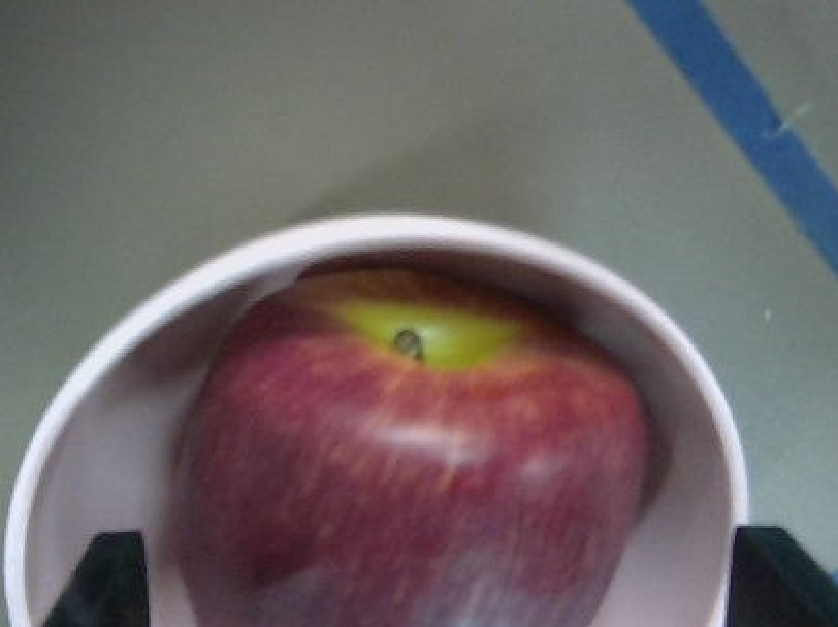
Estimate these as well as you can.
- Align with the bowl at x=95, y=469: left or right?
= left
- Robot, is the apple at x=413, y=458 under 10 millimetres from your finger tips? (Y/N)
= N
